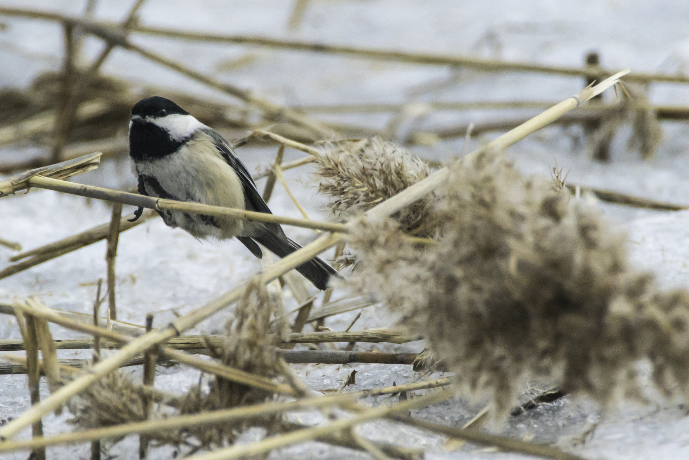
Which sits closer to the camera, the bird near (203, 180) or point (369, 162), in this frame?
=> Point (369, 162)
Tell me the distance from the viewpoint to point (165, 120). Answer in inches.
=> 15.4 in
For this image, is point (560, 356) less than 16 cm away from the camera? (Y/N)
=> N
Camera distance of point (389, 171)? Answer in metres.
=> 0.326 m
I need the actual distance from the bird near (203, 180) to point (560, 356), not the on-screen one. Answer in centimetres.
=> 19.3 cm
